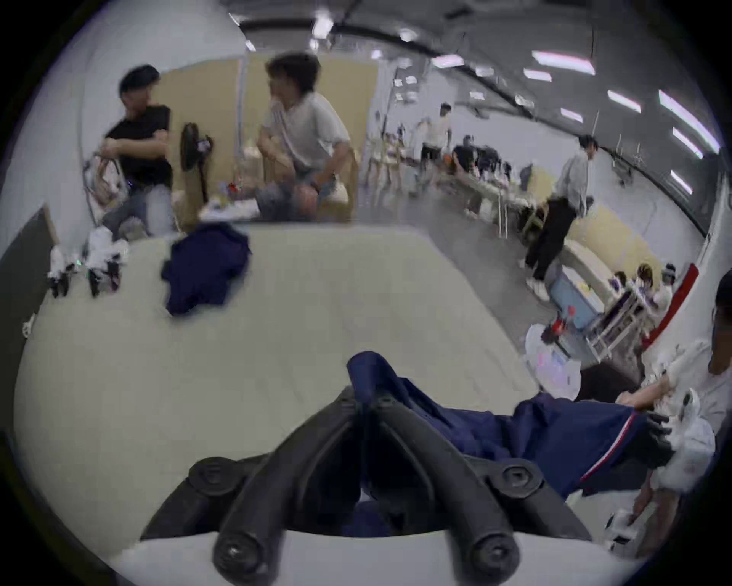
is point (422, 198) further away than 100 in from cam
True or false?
True.
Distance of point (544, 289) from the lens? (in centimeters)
Point (544, 289) sits about 167.7 cm away.
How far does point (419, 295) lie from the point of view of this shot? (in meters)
0.615 m.
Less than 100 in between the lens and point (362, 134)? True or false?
True.
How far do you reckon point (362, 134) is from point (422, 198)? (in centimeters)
I get 198.6 cm.
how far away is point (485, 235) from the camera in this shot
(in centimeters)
It's about 256.3 cm away.
